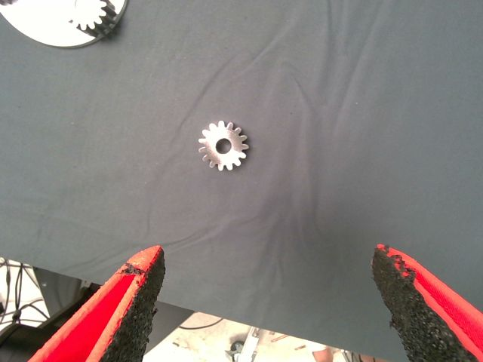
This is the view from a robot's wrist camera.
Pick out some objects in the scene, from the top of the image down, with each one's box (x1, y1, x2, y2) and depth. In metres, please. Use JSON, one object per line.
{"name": "silver metal gear", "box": [71, 0, 117, 37], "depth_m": 0.270}
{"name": "round white plate", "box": [0, 0, 128, 48], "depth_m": 0.290}
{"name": "silver metal gear", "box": [198, 121, 249, 171], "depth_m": 0.298}

